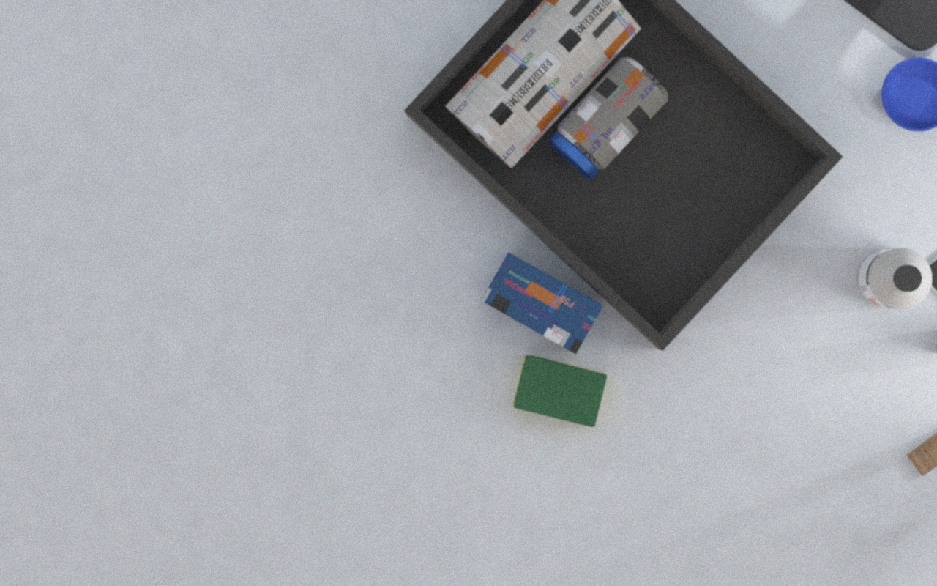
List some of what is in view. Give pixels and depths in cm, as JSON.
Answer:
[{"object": "bowl", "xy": [911, 94], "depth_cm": 288.8}, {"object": "bottle", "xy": [894, 278], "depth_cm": 275.0}]

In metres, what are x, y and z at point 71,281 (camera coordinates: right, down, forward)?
(-0.461, -0.013, 2.894)

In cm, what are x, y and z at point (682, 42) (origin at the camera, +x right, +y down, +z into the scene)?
(24.8, -29.0, 288.9)

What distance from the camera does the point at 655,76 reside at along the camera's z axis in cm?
288.9

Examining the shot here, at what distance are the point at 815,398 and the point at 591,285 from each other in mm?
298

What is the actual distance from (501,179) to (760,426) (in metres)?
0.416

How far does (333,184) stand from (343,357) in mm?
202

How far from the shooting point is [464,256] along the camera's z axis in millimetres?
2894

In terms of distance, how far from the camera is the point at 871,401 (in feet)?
9.496

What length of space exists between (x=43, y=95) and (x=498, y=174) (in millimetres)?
537

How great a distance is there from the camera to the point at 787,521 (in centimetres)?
289.5

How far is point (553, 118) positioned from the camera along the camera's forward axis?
2839 millimetres

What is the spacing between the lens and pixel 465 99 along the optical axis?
9.263 feet

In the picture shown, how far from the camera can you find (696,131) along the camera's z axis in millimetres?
2890

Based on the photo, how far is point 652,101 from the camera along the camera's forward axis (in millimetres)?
2826
